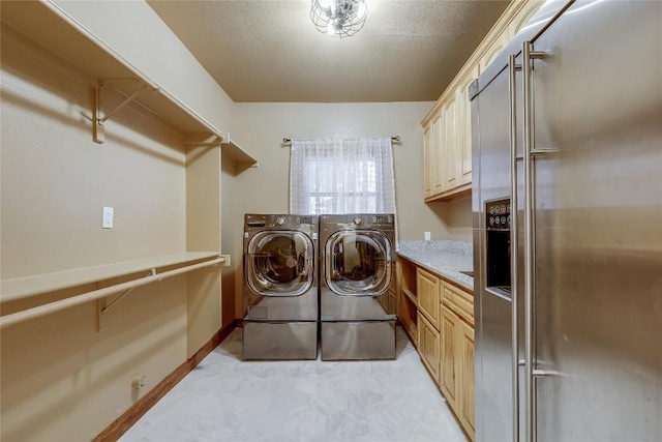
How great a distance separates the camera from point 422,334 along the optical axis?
7.52 ft

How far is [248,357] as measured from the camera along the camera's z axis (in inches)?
95.8

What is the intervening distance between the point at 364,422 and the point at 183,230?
71.0 inches

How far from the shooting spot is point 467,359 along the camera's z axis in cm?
145

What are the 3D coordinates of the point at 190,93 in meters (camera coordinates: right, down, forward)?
(-1.15, -1.05, 2.34)

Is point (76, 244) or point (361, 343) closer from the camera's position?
point (76, 244)

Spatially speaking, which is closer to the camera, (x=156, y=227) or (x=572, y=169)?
(x=572, y=169)

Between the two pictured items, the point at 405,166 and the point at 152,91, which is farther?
the point at 405,166

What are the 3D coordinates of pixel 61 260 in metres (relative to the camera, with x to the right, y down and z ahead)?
(-1.17, 0.17, 1.24)

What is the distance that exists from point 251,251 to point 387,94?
7.12ft

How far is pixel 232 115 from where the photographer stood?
3.24 metres

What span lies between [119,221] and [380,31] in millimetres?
2127

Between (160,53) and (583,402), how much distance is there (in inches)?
105

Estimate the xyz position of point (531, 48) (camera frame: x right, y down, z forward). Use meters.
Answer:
(0.52, -0.45, 0.74)

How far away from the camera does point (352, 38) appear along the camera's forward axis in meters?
2.17

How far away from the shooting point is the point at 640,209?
491mm

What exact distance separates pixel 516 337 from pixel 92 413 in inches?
75.1

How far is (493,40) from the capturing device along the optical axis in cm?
172

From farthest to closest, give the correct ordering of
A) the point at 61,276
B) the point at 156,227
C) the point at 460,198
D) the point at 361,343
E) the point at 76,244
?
the point at 460,198
the point at 361,343
the point at 156,227
the point at 76,244
the point at 61,276

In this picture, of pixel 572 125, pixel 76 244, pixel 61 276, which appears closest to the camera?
pixel 572 125

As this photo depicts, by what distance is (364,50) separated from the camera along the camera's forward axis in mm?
2303

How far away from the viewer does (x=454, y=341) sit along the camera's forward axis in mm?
1615

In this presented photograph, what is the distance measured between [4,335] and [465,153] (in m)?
2.57
